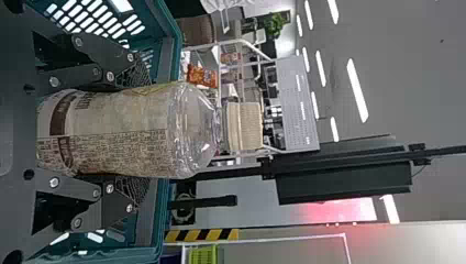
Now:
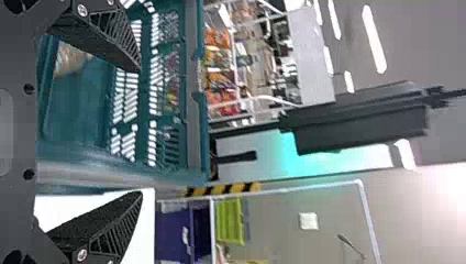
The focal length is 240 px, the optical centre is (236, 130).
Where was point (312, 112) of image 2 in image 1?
[296, 160]
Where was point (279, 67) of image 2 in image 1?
[268, 108]
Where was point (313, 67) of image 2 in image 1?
[299, 114]
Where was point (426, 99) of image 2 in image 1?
[409, 155]
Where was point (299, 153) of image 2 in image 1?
[280, 203]
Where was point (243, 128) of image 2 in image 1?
[226, 170]
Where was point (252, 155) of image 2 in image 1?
[232, 200]
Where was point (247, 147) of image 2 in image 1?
[228, 191]
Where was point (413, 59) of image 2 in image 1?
[394, 112]
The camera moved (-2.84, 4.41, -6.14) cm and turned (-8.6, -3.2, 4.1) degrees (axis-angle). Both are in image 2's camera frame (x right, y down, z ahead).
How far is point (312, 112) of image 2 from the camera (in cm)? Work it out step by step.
In image 1: (296, 160)
Lens distortion: small
With the camera's turn undone = (296, 160) rotated by (8.6, 3.2, -4.1) degrees = (311, 119)
Parallax in y = 119 - 112 = 7 px, too small to triangulate
Depth ≈ 142.7 cm
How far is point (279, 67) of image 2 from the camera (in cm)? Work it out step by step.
In image 1: (268, 108)
Lens distortion: small
With the camera's turn undone = (268, 108) rotated by (8.6, 3.2, -4.1) degrees = (280, 68)
Parallax in x = 280 - 279 = 1 px, too small to triangulate
Depth ≈ 900.5 cm
